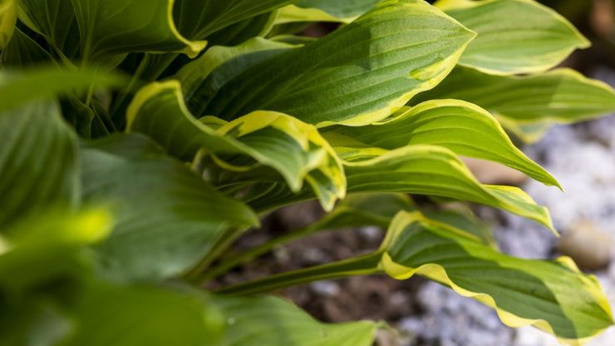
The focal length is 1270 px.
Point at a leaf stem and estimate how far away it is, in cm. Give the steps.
Location: (307, 274)
Edges: (216, 292), (380, 259)
Span in pixels = sqrt((380 - 216)**2 + (292 - 259)**2) = 167 px
True span ~ 8.6 cm
Distance = focal length * true span / span in pixels = 1270 * 8.6 / 167 = 65.4 cm
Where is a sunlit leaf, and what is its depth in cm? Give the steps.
Location: (499, 279)
Edges: (387, 236), (613, 322)
Span in pixels = sqrt((613 - 387)**2 + (322 - 236)**2) = 242 px
True span ~ 11.6 cm
Distance = focal length * true span / span in pixels = 1270 * 11.6 / 242 = 60.9 cm
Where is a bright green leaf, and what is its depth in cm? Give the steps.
Location: (337, 69)
Edges: (188, 101), (473, 35)
Span in pixels = sqrt((473 - 188)**2 + (101 - 35)**2) = 293 px
True span ~ 13.9 cm
Distance = focal length * true span / span in pixels = 1270 * 13.9 / 293 = 60.2 cm
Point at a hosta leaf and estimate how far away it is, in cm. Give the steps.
Location: (412, 180)
Edges: (250, 190), (546, 209)
Span in pixels = sqrt((546 - 250)**2 + (209 - 190)**2) = 297 px
True span ~ 13.5 cm
Distance = focal length * true span / span in pixels = 1270 * 13.5 / 297 = 57.7 cm
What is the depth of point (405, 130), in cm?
61.1
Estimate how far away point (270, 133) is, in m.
0.558
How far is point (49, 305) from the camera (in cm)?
44.2
